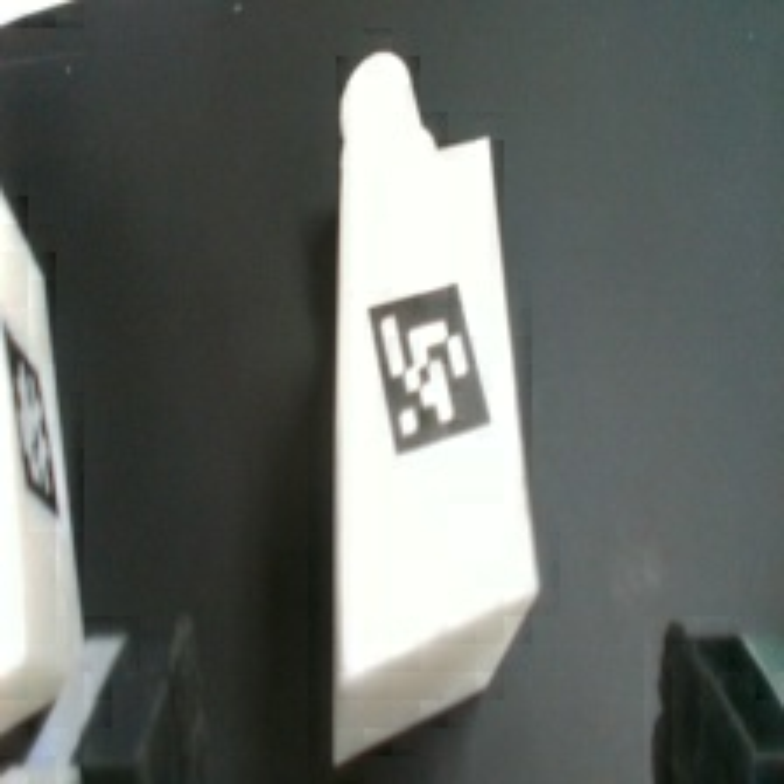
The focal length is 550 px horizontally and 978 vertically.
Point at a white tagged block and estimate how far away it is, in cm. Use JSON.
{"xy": [435, 579], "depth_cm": 9.3}
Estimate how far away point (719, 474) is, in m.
0.149
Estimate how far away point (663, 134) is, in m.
0.188
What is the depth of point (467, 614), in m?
0.092
